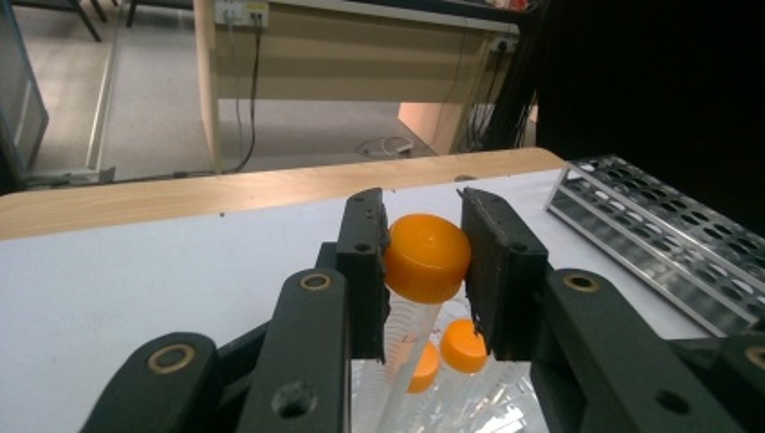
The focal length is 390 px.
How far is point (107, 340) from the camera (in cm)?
26.1
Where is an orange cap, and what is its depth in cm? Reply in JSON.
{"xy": [462, 349], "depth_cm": 16.3}
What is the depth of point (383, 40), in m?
1.541
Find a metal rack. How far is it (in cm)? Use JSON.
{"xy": [693, 255], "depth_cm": 39.4}
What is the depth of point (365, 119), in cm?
244.1
